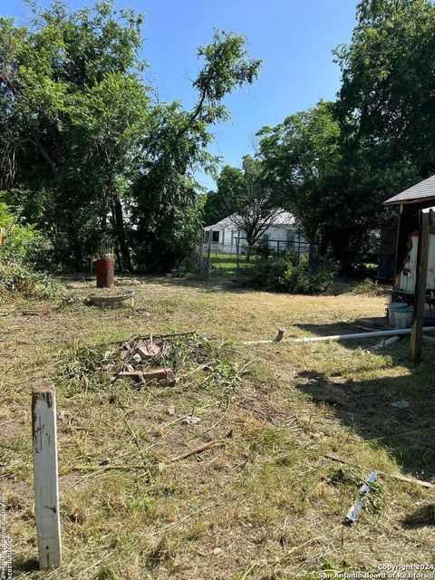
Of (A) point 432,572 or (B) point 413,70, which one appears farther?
(B) point 413,70

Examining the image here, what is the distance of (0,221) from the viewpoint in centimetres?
1131

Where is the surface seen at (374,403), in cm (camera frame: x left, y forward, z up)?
(-155, 418, -112)

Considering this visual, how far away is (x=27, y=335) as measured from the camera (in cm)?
636

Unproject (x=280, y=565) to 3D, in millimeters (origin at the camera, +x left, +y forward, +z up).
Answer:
(-309, 2080, -1351)

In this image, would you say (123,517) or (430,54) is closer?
(123,517)

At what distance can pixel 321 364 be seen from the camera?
538 centimetres

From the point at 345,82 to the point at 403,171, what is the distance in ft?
19.5

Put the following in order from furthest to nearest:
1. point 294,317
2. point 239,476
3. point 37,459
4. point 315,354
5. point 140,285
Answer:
point 140,285
point 294,317
point 315,354
point 239,476
point 37,459

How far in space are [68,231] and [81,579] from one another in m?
16.2

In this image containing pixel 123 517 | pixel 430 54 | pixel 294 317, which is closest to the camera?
pixel 123 517

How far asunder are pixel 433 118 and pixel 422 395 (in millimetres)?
16588

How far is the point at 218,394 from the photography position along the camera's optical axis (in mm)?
4219

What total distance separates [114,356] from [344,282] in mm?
12421

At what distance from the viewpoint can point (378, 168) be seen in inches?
674

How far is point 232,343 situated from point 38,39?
16150mm

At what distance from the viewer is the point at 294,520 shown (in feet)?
7.89

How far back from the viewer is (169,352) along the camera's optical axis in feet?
15.8

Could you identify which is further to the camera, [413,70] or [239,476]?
[413,70]

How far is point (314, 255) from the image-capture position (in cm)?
1526

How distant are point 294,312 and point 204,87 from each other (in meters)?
11.5

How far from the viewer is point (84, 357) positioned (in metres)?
4.73

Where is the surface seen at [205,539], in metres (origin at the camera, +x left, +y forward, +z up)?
(0.06, 2.25, -1.33)
